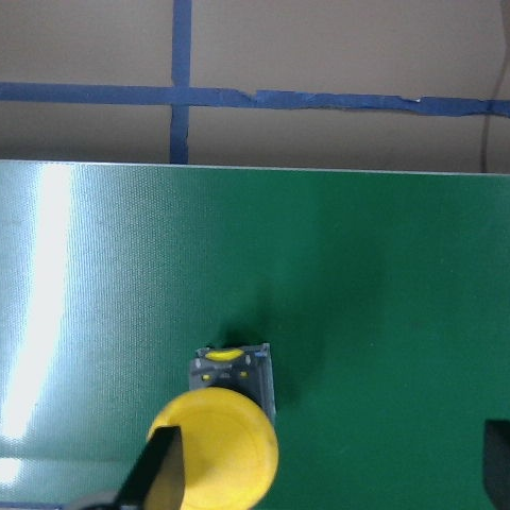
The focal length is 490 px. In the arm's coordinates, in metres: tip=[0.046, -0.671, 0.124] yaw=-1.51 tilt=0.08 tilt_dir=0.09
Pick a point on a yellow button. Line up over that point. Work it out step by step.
Yellow button: at (231, 451)
Spot straight below the gripper: (321, 383)
Gap right in the picture ≈ -0.034 m
Gap up in the picture ≈ -0.008 m
Picture right, in the arm's axes = (cos(yaw), sin(yaw)) = (cos(-1.51), sin(-1.51)) = (0.061, -0.998)
Picture up, in the arm's axes = (-sin(yaw), cos(yaw)) = (0.998, 0.061)
Move = gap right × picture right + gap up × picture up = -0.034 × (0.061, -0.998) + (-0.008) × (0.998, 0.061) = (-0.010, 0.033) m
New position = tip + move = (0.046, -0.671) + (-0.010, 0.033) = (0.036, -0.638) m
Length of the move = √((-0.010)² + 0.033²) = 0.034 m
Lined up already (within 0.02 m)? 0.034 ≥ 0.02, so no
